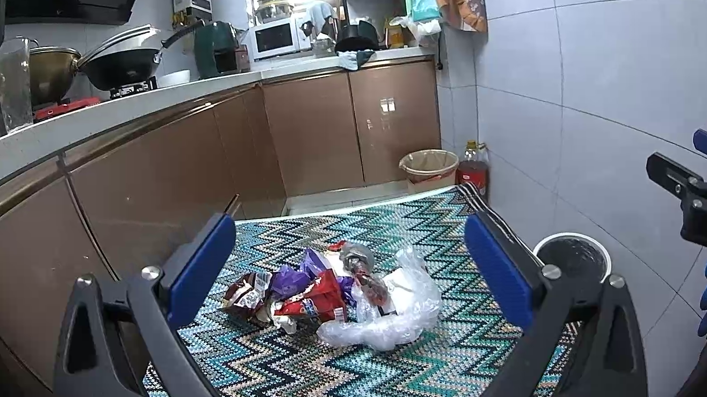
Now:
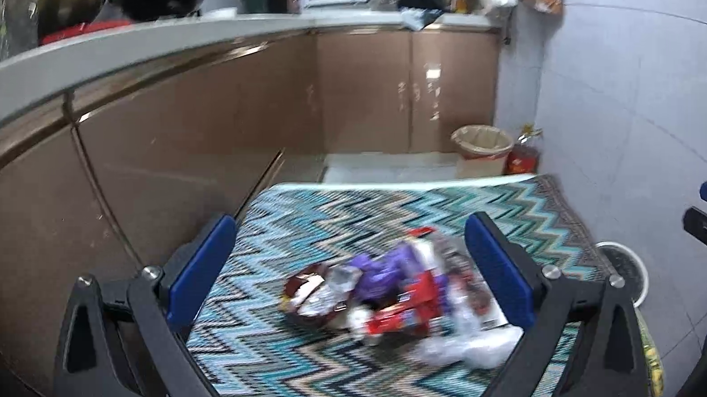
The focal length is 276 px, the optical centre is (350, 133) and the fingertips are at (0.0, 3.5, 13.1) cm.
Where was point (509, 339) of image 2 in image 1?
[398, 323]
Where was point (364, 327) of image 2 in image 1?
[276, 315]
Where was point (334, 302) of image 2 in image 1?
[256, 300]
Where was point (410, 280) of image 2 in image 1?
[315, 279]
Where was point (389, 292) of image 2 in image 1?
[298, 290]
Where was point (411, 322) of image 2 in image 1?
[311, 309]
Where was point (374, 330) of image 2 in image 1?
[278, 314]
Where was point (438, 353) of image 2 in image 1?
[337, 334]
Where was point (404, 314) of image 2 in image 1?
[303, 302]
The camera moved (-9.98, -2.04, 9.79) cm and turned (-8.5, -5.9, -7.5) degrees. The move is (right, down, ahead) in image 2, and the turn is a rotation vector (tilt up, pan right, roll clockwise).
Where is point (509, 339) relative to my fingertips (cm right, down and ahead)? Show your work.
Same point in image 1: (398, 323)
Lens distortion: too large to triangulate
Estimated depth ≈ 17.7 cm
Right of the camera ≈ 15.4 cm
Down from the camera ≈ 20.0 cm
From the fingertips = (right, down, depth) − fingertips = (15.4, 20.0, 17.7) − (0.0, 3.5, 13.1) = (15.4, 16.5, 4.6) cm
Between the fingers? no
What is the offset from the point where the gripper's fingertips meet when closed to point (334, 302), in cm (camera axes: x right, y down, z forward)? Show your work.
Same point in image 1: (256, 300)
Lens distortion: too large to triangulate
Estimated depth ≈ 25.4 cm
Right of the camera ≈ -1.8 cm
Down from the camera ≈ 18.1 cm
From the fingertips = (right, down, depth) − fingertips = (-1.8, 18.1, 25.4) − (0.0, 3.5, 13.1) = (-1.8, 14.6, 12.3) cm
Between the fingers? no
